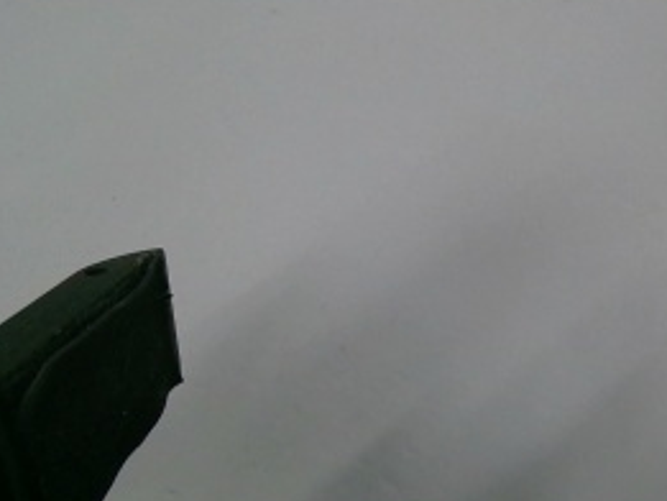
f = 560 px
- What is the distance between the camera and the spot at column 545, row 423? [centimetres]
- The spot at column 545, row 423 sits about 12.5cm away.
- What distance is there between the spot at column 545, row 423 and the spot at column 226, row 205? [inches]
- Just about 4.3in.
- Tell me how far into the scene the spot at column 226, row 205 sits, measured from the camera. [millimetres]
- It's roughly 174mm from the lens.
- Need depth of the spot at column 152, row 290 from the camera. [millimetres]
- Depth: 89mm.
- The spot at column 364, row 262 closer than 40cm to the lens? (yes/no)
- yes
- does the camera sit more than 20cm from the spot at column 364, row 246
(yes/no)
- no
